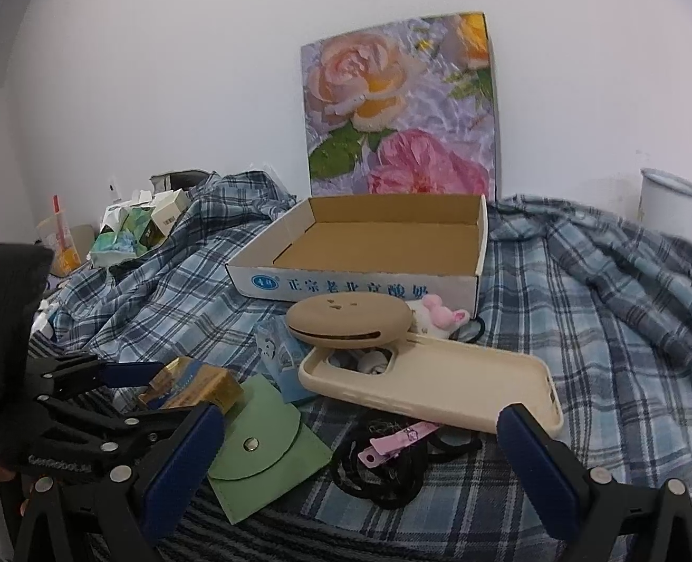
the pack located at 202,386 depth (from camera): 0.18 meters.
depth at the small pink plush located at 439,318: 0.21 meters.
deeper of the beige phone case located at 439,381 and the pink clip located at 402,439: The beige phone case.
distance camera to the beige oval pouch located at 349,318: 0.19 meters.
3D distance between the small pink plush located at 439,318 and the surface at 380,541: 0.15 meters.
